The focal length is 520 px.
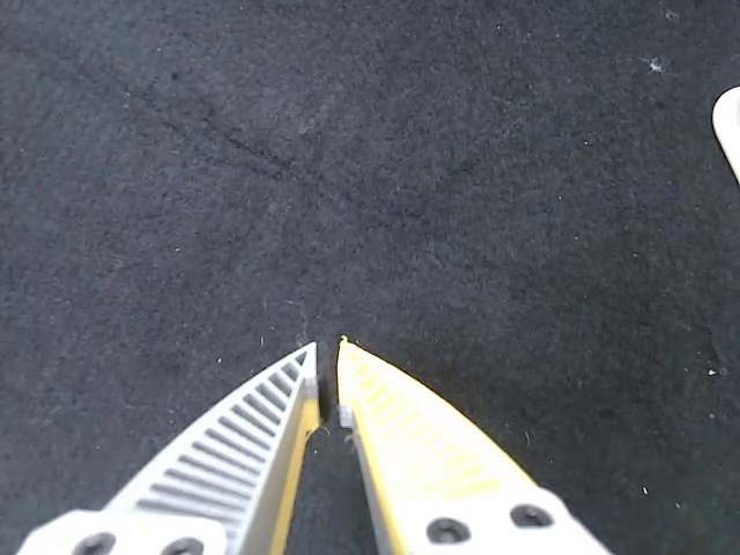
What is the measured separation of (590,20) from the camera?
0.220 metres

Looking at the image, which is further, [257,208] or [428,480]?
[257,208]

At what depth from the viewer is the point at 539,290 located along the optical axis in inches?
7.37

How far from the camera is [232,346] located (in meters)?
0.170

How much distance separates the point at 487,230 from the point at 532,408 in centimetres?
6.3

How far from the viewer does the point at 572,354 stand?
0.182 metres

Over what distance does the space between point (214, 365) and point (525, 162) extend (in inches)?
5.28

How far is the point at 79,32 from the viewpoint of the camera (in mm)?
192

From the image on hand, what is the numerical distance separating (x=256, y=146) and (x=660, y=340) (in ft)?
0.524

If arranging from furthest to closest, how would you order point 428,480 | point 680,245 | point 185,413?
1. point 680,245
2. point 185,413
3. point 428,480

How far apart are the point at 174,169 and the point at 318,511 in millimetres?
122

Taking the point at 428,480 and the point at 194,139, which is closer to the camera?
the point at 428,480

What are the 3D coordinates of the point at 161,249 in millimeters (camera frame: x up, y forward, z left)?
(7, 176, 65)

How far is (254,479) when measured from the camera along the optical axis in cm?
8.8

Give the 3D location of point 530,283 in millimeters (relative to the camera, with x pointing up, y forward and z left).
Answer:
(-5, 187, -62)

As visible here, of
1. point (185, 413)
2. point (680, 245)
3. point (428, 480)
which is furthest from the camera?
point (680, 245)

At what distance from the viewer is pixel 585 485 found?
0.172 meters

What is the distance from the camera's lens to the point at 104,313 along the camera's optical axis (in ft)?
0.552

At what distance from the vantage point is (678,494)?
0.174 meters

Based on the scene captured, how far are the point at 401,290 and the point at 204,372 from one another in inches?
2.77

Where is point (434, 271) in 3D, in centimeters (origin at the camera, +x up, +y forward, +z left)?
(0.0, 18.4, -2.7)

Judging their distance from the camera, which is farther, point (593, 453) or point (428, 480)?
point (593, 453)

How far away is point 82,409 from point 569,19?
23.3 centimetres
